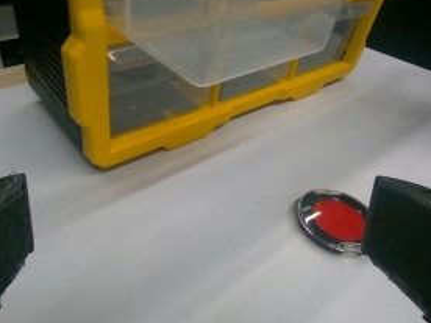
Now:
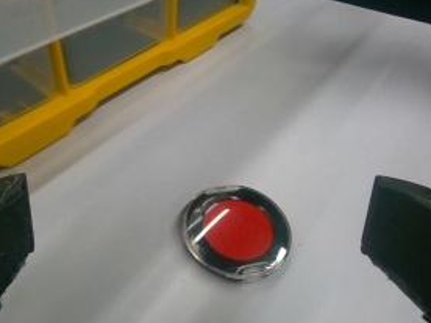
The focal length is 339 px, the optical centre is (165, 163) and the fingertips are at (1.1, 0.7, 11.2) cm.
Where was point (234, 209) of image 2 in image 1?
[336, 206]
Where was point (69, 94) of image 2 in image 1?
[215, 107]
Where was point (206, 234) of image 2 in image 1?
[315, 218]
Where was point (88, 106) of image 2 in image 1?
[225, 118]
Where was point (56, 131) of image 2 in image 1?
[201, 132]
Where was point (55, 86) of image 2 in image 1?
[208, 100]
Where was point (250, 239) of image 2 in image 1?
[349, 227]
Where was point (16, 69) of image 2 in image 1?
[175, 84]
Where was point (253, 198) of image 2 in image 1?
[351, 202]
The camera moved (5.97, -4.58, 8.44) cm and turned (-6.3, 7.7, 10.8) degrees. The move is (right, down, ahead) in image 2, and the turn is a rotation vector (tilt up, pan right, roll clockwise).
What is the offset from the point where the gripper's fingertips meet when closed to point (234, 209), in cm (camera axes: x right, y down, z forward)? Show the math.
In image 1: (336, 206)
Lens distortion: small
With the camera's turn undone = (336, 206) rotated by (6.3, -7.7, -10.8) degrees = (283, 141)
Parallax in y = 141 − 209 = -68 px
Pixels from centre = 141 − 163 = -22 px
Depth = (focal length × move down − pixels from centre × move ahead) / parallax = (339 × (-4.58) − (-22) × 8.44) / (-68) = (-1552.62 − (-185.68)) / (-68) = -1366.94 / (-68) = 20.1 cm
Right of the camera = (x − centre x) × depth / focal length = (234 − 165) × 20.1 / 339 = 4.1 cm
Down from the camera = (y − centre y) × depth / focal length = (209 − 163) × 20.1 / 339 = 2.7 cm
From the fingertips = (right, down, depth) − fingertips = (4.1, 2.7, 20.1) − (1.1, 0.7, 11.2) = (3.0, 2.0, 8.9) cm
Between the fingers? no
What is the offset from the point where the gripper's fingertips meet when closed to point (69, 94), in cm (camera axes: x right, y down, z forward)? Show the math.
In image 1: (215, 107)
Lens distortion: small
With the camera's turn undone = (215, 107) rotated by (6.3, -7.7, -10.8) degrees = (155, 64)
Parallax in x = 155 − 69 = 86 px
Pixels from centre = 155 − 165 = -10 px
Depth = (focal length × move right − pixels from centre × move ahead) / parallax = (339 × 5.97 − (-10) × 8.44) / 86 = (2023.83 − (-84.4)) / 86 = 2108.23 / 86 = 24.5 cm
Right of the camera = (x − centre x) × depth / focal length = (69 − 165) × 24.5 / 339 = -6.9 cm
Down from the camera = (y − centre y) × depth / focal length = (94 − 163) × 24.5 / 339 = -5.0 cm
From the fingertips = (right, down, depth) − fingertips = (-6.9, -5.0, 24.5) − (1.1, 0.7, 11.2) = (-8.0, -5.7, 13.3) cm
Between the fingers? no
